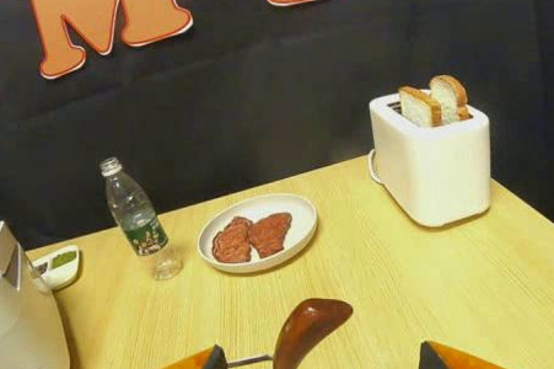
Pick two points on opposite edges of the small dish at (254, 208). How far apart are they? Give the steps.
Actual size ≈ 21.2 cm
Edge pixels: (199, 253), (316, 214)
Apparent size = √((316 - 199)² + (253 - 214)²) = 123 px
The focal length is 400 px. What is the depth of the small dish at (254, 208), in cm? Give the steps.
Distance from the camera = focal length × actual size / apparent size = 400 × 21.2 / 123 = 68.9 cm
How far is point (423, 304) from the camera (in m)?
0.426
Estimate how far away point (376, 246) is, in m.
0.558
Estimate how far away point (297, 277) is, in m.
0.533
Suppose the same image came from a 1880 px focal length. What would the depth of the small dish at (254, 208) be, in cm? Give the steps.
Distance from the camera = focal length × actual size / apparent size = 1880 × 21.2 / 123 = 324.0 cm
